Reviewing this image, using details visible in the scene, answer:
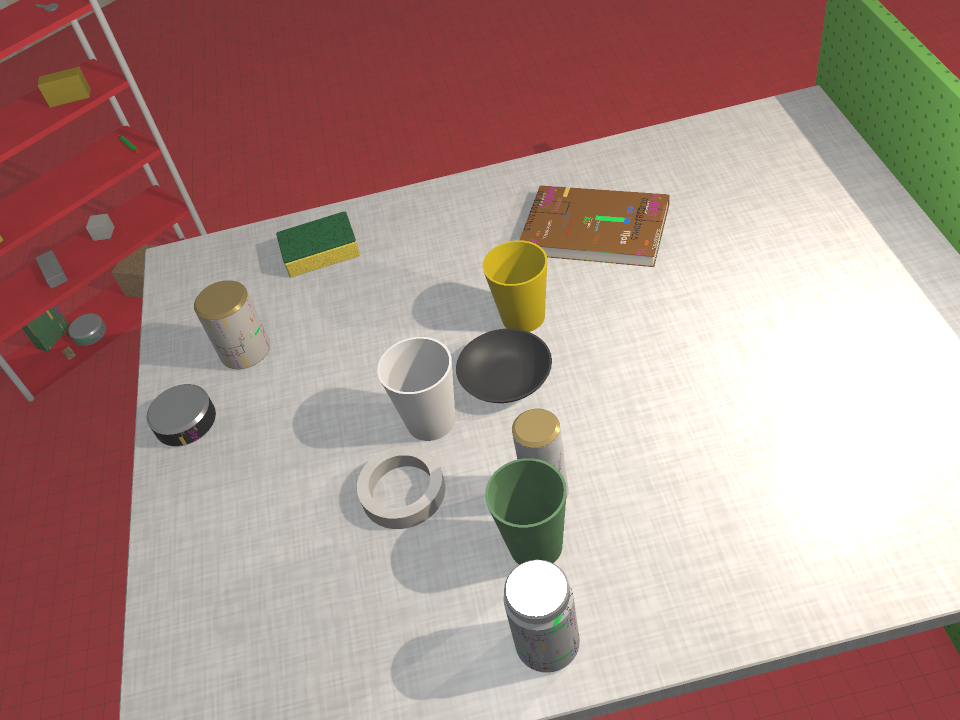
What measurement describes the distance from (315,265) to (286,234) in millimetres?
71

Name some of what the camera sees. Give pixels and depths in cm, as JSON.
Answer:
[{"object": "cup", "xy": [515, 269], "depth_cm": 131.4}, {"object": "book", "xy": [597, 224], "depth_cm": 141.0}]

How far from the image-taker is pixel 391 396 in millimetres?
1151

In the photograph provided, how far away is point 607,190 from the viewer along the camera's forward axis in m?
1.46

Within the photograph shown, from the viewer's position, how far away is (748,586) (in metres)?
1.03

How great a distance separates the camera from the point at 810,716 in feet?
5.14

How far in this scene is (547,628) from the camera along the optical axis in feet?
3.00

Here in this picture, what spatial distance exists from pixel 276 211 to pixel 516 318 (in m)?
1.54

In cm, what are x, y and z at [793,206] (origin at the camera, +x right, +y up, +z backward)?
(46.1, 22.6, -140.6)

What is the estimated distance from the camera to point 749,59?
2808 millimetres

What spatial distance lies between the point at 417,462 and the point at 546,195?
1.673 feet

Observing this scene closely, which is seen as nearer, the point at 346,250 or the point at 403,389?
the point at 403,389

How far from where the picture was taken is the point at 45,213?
2144mm

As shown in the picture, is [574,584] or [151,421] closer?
[574,584]

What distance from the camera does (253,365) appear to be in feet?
4.41

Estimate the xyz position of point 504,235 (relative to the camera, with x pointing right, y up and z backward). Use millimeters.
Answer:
(37, 190, -1455)

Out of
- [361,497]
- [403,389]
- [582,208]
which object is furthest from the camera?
[582,208]

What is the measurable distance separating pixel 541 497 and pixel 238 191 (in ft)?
6.36
